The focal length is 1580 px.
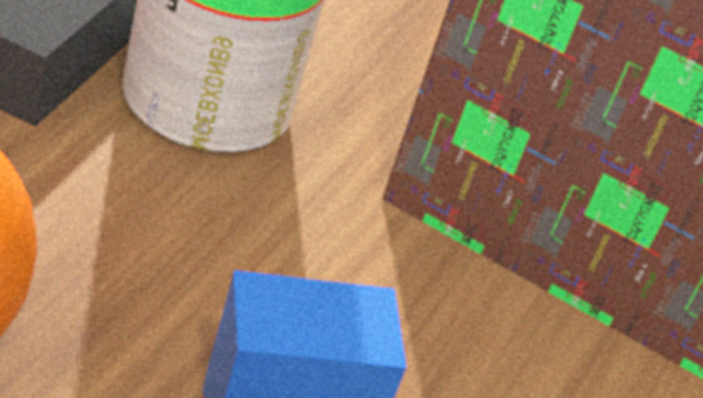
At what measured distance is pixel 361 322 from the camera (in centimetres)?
46.7

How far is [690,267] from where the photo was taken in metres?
0.542

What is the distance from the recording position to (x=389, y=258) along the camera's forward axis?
0.572 metres

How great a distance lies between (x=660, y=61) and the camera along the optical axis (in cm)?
51.0

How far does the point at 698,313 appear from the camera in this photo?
1.804 ft

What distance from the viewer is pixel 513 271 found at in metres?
0.581
